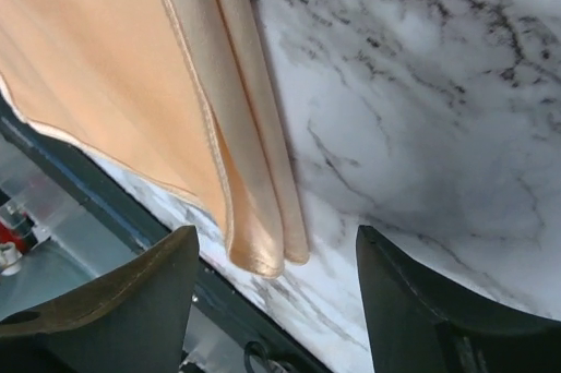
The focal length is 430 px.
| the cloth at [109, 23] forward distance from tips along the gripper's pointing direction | 57 mm. |
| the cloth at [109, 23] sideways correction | 58 mm left. |
